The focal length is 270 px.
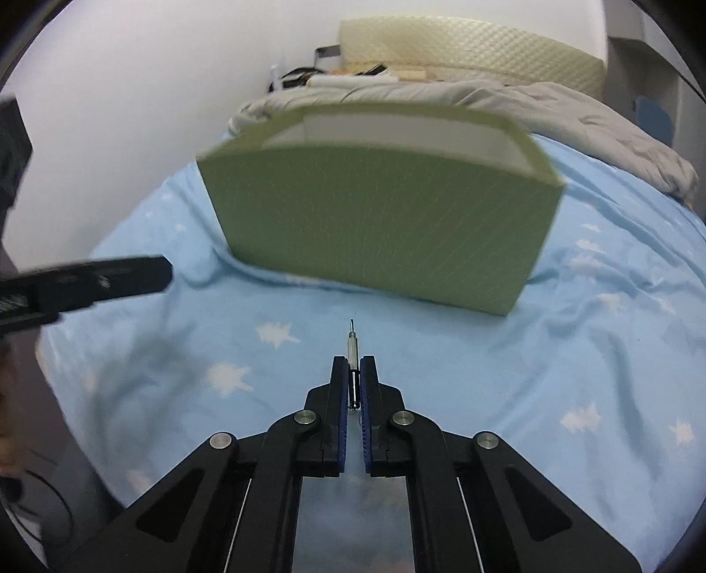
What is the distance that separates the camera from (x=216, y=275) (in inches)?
8.95

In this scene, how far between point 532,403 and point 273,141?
1.030 ft

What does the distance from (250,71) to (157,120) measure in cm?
73.1

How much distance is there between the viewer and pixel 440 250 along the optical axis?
0.515ft

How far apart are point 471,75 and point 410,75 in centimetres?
47.4

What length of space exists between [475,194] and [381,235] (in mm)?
64

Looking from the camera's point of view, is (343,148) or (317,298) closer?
(343,148)

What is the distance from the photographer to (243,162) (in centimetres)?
15.7

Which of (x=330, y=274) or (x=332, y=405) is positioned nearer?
(x=332, y=405)

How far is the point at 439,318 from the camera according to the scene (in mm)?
179

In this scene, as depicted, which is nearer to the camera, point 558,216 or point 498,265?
point 498,265

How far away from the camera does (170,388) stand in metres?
0.154

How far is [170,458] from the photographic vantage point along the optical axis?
0.117 m

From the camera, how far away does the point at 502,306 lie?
0.552 feet

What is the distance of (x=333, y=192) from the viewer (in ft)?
0.509

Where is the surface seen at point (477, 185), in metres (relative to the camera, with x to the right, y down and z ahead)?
(0.063, -0.052, 0.121)

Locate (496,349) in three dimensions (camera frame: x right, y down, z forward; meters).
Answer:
(0.093, 0.040, 0.154)

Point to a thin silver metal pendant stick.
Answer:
(352,346)
